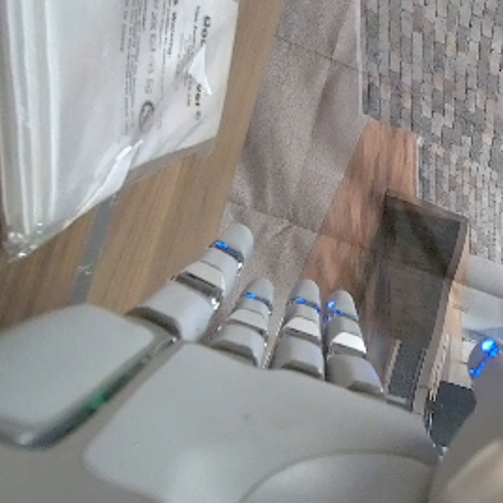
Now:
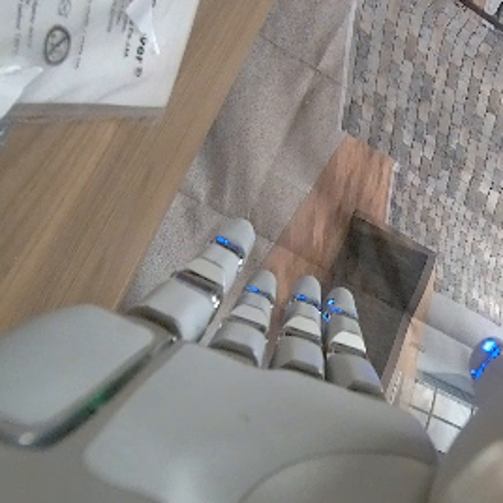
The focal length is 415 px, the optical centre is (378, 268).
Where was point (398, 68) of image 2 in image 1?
[409, 41]
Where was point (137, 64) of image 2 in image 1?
[197, 109]
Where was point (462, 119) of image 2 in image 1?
[477, 81]
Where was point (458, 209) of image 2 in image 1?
[484, 171]
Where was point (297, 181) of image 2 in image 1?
[329, 171]
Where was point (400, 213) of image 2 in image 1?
[429, 184]
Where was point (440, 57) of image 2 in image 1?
[448, 22]
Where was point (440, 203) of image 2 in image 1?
[465, 169]
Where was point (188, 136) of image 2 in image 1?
[230, 150]
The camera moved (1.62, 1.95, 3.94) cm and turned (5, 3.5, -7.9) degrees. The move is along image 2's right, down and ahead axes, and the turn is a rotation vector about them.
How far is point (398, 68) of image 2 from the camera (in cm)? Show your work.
Match in image 1: (409, 41)
Lens distortion: small, but non-square pixels can throw off triangulation
Estimated depth ≈ 60.3 cm
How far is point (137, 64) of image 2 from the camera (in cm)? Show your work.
Match in image 1: (197, 109)
Lens distortion: small, but non-square pixels can throw off triangulation
Estimated depth ≈ 26.0 cm
